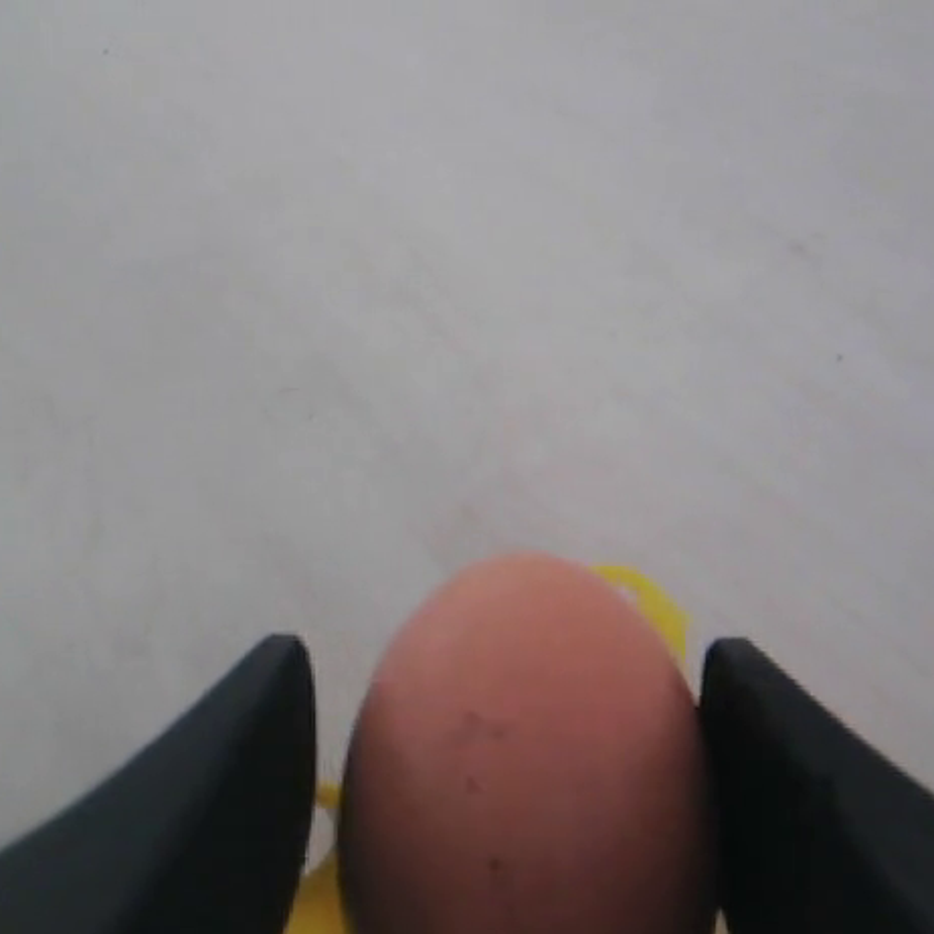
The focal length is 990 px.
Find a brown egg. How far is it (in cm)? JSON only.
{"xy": [526, 813], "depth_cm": 9.5}
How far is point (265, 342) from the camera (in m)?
0.234
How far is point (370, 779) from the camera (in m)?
0.104
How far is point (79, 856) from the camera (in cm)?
7.4
